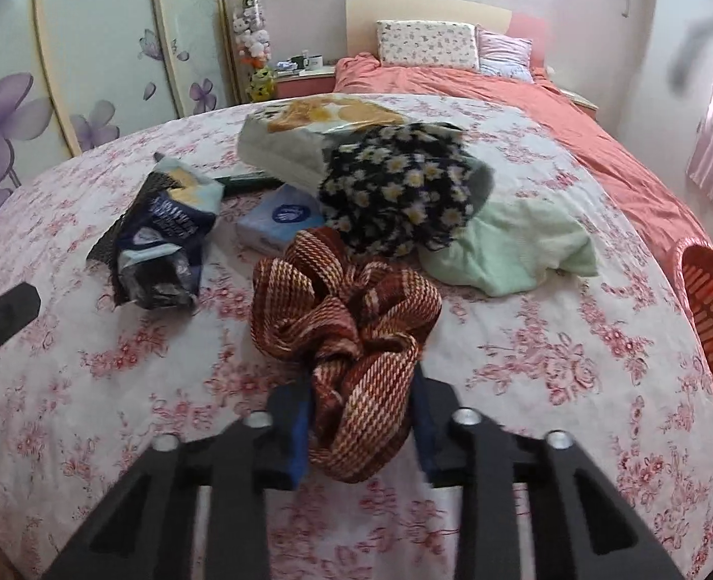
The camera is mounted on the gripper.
Input: The surface at (430, 81): less than 300 cm from camera?
(A) Yes
(B) No
Output: (A)
Input: What depth does the camera see the surface at (503, 235) at?
(A) 17.2 cm
(B) 37.4 cm
Output: (A)
Input: Give the depth of the surface at (237, 97) relative to the camera.
(A) 90.7 cm
(B) 427.8 cm
(C) 197.0 cm
(D) 41.8 cm
Output: (C)
Input: How far off is the surface at (398, 490) from whoever took this picture?
(A) 15.7 cm
(B) 9.6 cm
Output: (B)
